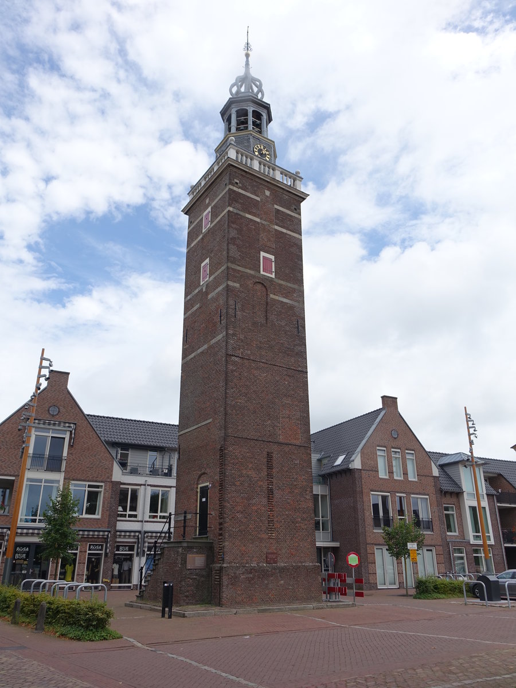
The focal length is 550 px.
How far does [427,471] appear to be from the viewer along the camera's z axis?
40562 millimetres

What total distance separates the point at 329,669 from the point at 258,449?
13370mm

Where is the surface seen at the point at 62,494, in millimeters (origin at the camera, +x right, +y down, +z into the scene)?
(-10410, 8026, 29094)

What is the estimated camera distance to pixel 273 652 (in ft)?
39.9

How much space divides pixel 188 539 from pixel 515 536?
3573 cm

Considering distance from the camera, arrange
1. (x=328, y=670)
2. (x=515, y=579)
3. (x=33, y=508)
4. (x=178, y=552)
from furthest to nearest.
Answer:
1. (x=33, y=508)
2. (x=515, y=579)
3. (x=178, y=552)
4. (x=328, y=670)

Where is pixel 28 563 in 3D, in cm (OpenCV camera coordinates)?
(-1348, 1291, 3203)

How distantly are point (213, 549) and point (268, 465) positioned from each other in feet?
13.5

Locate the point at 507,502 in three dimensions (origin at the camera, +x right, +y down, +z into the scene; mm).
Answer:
(21475, 13666, 47031)

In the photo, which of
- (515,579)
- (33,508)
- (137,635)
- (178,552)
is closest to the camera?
(137,635)

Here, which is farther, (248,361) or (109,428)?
(109,428)

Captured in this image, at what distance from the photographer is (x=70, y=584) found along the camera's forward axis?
54.0ft

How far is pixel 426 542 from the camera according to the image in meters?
38.1

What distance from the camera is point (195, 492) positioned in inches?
954

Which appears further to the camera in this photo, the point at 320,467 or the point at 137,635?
the point at 320,467

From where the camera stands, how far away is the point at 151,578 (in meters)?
22.1

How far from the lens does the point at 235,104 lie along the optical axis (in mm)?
32719

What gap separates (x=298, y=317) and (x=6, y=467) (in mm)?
20068

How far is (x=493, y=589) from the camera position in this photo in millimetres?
23250

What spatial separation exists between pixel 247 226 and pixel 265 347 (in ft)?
20.8

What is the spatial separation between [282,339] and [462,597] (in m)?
15.2

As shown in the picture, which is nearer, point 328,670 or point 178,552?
point 328,670

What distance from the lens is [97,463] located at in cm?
3578
